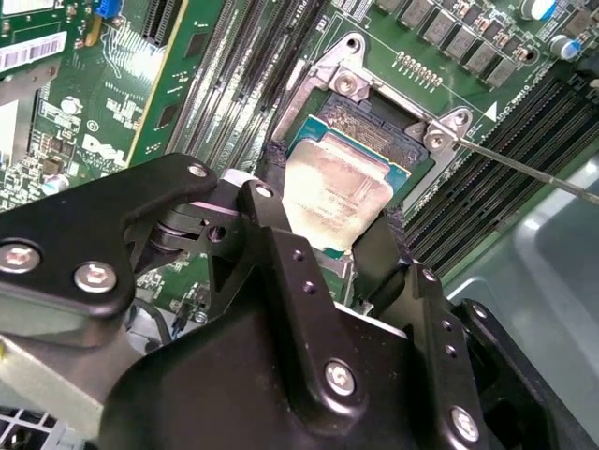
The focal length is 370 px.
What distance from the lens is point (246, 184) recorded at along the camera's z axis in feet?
0.364

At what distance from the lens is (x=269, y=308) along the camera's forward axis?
76 mm

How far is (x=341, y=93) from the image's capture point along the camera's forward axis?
0.485 ft

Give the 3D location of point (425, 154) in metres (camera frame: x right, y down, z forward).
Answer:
(0.056, -0.030, 0.164)

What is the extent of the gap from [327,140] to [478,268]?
11.9 centimetres

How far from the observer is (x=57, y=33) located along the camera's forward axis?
11.5 centimetres

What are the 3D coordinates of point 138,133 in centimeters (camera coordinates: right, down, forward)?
(-5.8, -3.2, 13.4)

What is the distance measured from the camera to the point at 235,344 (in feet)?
0.216

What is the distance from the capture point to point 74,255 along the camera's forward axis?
0.063 meters

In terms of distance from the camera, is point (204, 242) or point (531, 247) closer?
point (204, 242)

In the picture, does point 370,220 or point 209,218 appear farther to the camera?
point 370,220

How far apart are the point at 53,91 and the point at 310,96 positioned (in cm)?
11.1

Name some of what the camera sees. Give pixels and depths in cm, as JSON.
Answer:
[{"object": "cpu", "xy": [337, 193], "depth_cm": 14.4}]

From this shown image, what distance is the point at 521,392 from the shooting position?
8.8 cm

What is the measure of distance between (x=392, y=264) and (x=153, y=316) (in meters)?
0.155

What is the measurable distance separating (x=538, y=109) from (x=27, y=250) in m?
0.179

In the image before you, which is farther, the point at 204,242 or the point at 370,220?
the point at 370,220

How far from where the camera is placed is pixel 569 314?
14.7cm
